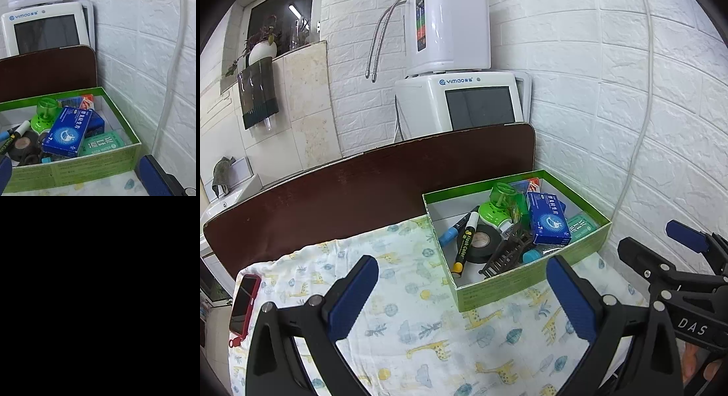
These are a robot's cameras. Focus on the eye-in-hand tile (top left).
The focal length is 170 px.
How wide does the blue carton near (68,131) measure? I need it in mm. Number only. -> 57
What's the distance from my viewpoint to the green cardboard box near (66,174)? I need it in mm. Number only. -> 256
